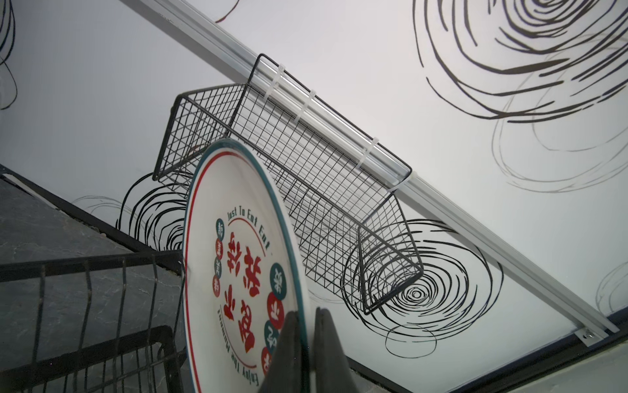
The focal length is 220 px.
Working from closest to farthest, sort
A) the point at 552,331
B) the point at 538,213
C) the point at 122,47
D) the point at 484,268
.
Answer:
1. the point at 122,47
2. the point at 538,213
3. the point at 484,268
4. the point at 552,331

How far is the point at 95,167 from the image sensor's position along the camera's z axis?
43.0 cm

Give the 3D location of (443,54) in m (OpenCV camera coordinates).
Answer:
(0.180, -0.175, 0.290)

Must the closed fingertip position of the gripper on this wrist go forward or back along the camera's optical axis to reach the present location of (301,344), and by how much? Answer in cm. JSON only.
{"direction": "back", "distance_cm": 1.7}

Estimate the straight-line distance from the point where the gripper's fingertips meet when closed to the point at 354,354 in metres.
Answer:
0.585

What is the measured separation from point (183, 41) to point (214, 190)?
0.291m

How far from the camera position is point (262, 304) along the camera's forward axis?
0.125 metres

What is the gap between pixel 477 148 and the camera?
333mm

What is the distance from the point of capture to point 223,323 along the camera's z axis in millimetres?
163

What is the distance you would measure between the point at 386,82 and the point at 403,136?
0.078 meters

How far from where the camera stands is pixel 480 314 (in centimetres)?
47.2

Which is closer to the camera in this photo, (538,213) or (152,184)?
(538,213)

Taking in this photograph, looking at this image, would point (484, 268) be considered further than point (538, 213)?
Yes

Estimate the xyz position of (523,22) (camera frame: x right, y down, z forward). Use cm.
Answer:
(26.2, -19.6, 26.6)

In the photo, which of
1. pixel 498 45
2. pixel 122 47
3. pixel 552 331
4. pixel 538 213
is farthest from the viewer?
pixel 552 331

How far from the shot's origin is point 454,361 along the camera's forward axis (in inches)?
21.23

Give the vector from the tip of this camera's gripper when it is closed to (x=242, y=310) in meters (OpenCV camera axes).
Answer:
(-0.043, 0.019, 0.048)

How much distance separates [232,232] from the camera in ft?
0.504

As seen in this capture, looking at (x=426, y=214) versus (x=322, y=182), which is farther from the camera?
(x=426, y=214)

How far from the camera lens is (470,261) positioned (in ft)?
1.384

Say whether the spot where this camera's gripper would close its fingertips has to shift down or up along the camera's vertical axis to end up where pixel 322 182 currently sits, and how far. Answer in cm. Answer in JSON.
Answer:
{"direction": "up", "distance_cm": 7.1}

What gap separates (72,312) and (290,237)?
1.505 ft

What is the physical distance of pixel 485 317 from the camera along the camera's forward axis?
47.3cm

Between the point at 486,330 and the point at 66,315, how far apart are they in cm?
78.4

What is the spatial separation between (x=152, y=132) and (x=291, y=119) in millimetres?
263

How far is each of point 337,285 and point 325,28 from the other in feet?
1.449

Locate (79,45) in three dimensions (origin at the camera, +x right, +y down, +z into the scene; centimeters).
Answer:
(-36.1, -22.2, 34.6)
